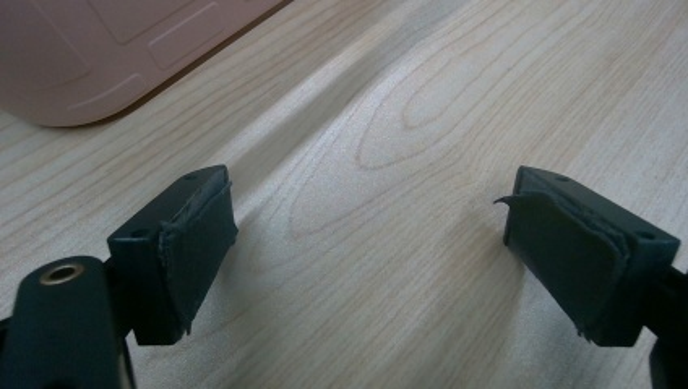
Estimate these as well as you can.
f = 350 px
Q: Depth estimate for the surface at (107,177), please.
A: I'd say 10.9cm.
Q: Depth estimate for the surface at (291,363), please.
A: I'd say 8.8cm.
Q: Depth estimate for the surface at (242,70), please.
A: I'd say 12.7cm.
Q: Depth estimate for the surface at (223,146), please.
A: I'd say 11.4cm.
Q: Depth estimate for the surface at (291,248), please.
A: I'd say 10.0cm.
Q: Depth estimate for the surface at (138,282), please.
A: I'd say 6.2cm.
